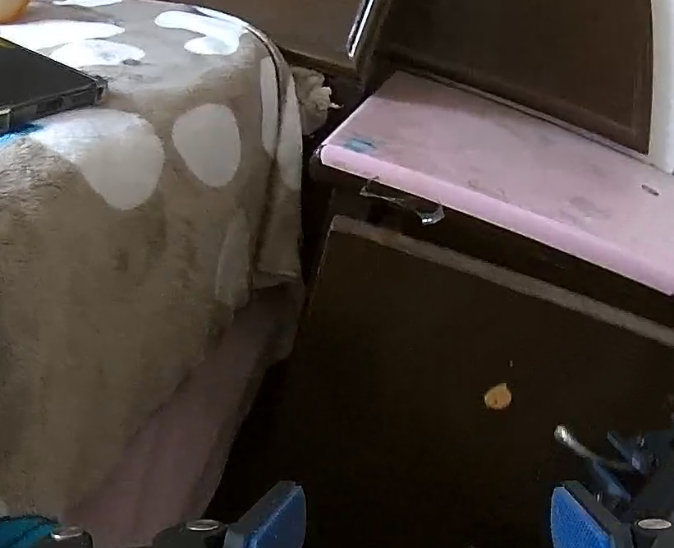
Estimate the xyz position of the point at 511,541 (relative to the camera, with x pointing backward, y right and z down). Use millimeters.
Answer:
(-512, 158, 246)

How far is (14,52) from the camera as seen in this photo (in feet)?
1.051

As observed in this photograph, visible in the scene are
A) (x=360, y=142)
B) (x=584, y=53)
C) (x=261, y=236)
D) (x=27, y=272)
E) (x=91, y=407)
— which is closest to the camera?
(x=27, y=272)

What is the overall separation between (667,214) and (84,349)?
1.599 feet

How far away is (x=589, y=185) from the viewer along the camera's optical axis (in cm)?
48.9

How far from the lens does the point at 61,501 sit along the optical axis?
0.771 ft

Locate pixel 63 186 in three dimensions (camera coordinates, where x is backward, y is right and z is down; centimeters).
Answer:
(-24.7, -11.9, -4.0)

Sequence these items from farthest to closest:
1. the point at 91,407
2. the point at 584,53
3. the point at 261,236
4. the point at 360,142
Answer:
1. the point at 584,53
2. the point at 261,236
3. the point at 360,142
4. the point at 91,407

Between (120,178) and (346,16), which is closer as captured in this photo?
(120,178)

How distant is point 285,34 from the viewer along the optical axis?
21.06 inches

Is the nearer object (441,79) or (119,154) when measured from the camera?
(119,154)

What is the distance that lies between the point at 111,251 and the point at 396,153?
20.9 centimetres

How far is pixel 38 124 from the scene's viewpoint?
0.269 m

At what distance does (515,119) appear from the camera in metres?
0.637

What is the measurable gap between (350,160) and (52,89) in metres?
0.188

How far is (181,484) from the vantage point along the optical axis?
14.48 inches

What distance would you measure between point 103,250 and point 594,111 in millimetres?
611

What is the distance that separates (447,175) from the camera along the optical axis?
1.299 ft

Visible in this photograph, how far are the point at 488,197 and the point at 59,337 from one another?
0.267m

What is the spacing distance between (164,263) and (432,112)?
322mm

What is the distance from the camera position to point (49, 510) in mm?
224

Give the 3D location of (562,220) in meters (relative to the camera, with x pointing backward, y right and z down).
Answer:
(-0.384, 0.147, -0.037)
